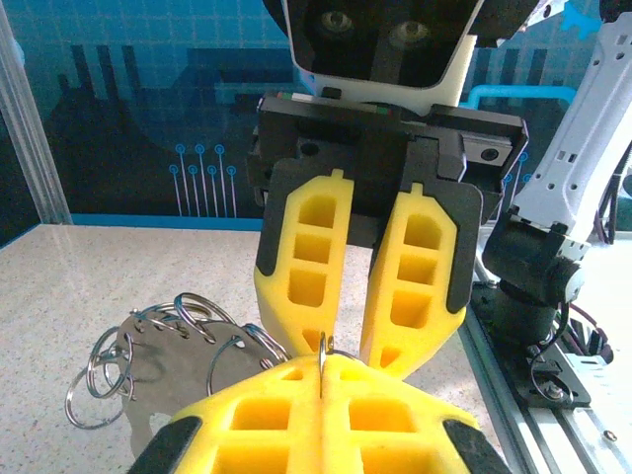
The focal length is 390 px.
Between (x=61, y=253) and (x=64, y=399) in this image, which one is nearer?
(x=64, y=399)

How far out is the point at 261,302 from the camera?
0.377 ft

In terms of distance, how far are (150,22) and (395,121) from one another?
635 mm

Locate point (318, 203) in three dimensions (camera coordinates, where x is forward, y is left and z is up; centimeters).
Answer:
(12.0, -0.1, 1.0)

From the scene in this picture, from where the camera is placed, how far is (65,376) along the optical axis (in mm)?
395

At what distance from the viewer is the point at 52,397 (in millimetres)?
373

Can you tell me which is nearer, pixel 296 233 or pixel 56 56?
pixel 296 233

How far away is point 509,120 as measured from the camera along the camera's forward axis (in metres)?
0.136

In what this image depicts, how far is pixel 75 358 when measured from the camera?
41.7cm

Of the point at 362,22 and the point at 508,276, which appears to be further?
the point at 508,276

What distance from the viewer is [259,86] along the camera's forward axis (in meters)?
0.640

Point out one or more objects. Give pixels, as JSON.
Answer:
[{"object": "flat metal strip", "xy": [164, 365]}]

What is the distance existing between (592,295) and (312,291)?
56.2 cm

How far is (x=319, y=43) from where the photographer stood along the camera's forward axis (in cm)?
10.7

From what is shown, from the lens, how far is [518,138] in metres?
0.136

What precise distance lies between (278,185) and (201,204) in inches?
26.08

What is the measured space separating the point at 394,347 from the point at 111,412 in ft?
1.174

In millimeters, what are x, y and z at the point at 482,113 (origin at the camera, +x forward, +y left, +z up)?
(138, -60, 45)
